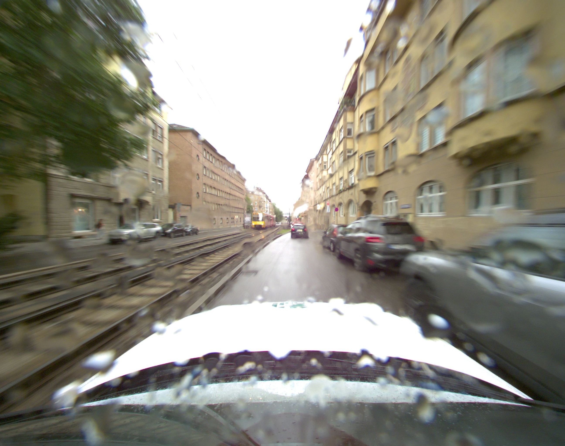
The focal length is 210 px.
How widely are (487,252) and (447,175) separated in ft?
28.0

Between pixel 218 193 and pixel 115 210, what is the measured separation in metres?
29.2

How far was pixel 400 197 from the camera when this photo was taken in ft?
41.8

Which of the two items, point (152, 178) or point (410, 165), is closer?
point (410, 165)

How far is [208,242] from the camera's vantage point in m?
17.1

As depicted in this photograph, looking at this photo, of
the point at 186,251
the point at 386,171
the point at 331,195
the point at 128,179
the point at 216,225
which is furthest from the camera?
the point at 216,225

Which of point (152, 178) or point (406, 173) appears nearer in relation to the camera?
point (406, 173)

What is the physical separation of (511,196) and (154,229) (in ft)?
71.6

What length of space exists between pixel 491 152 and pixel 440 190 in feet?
10.6

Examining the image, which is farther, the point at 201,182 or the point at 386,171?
the point at 201,182

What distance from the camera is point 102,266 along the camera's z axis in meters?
7.77

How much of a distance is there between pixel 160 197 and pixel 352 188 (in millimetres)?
23431

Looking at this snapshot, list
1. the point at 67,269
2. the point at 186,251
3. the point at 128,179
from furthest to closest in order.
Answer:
the point at 128,179, the point at 186,251, the point at 67,269

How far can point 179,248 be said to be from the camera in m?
13.2

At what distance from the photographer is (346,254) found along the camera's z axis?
7.87m

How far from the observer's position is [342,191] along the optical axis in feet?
87.1

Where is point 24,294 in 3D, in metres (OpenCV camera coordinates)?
(-5.36, 1.47, 4.33)

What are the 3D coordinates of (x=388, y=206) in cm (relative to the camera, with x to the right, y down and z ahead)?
(703, -100, 1453)

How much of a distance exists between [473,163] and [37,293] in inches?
515

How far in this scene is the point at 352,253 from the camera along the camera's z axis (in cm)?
681

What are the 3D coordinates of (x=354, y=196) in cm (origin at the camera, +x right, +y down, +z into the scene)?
(689, -253, 2133)

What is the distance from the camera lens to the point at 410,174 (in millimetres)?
11663

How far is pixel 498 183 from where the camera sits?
723cm
